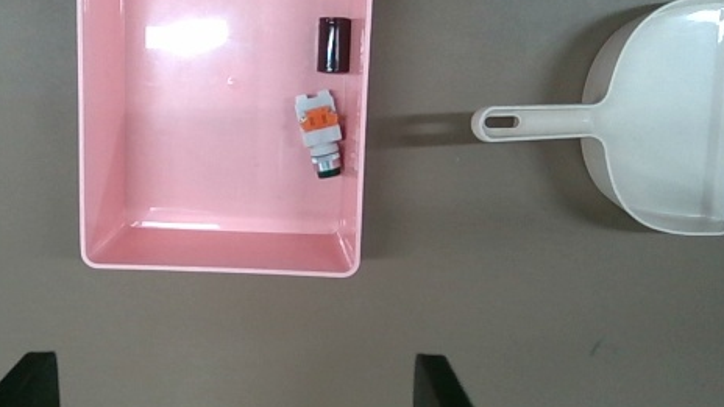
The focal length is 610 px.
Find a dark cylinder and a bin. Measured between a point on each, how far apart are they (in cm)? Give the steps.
Dark cylinder: at (333, 44), depth ≈ 56.8 cm
Bin: at (94, 92), depth ≈ 53.2 cm
Difference across the image ≈ 21.9 cm
Depth difference = 56.8 - 53.2 = 3.6 cm
Total distance = √(difference across the image² + depth difference²) = √(21.9² + 3.6²) = 22.2 cm
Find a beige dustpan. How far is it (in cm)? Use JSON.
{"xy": [673, 131], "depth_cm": 59.3}
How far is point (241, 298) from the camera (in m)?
0.625
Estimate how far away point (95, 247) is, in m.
0.539
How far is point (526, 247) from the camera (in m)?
0.614
